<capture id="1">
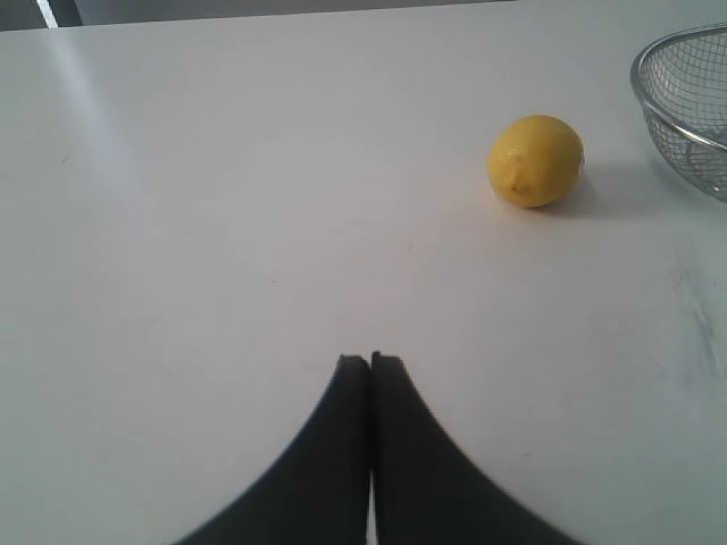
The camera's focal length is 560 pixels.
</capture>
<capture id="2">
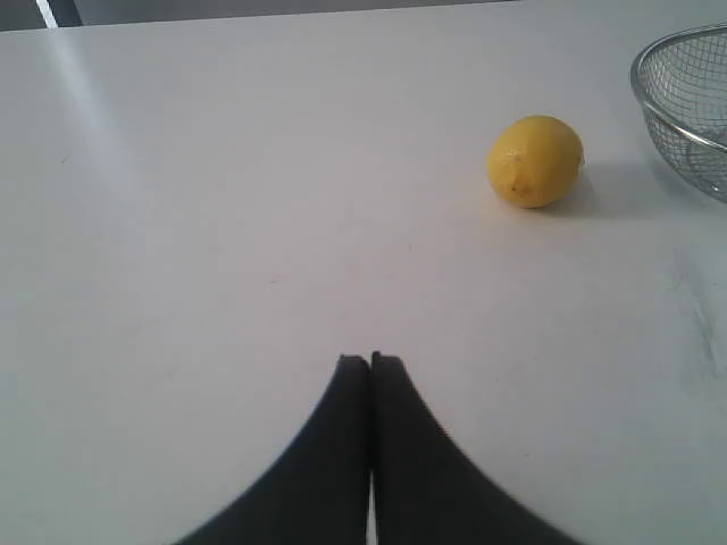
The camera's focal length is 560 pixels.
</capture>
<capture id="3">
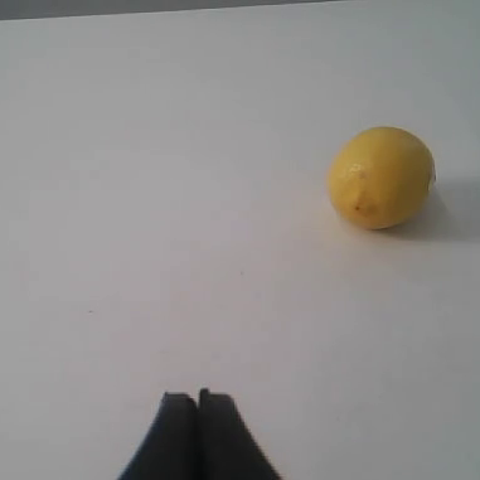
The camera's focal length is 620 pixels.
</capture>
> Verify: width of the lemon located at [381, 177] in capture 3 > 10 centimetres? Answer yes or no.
No.
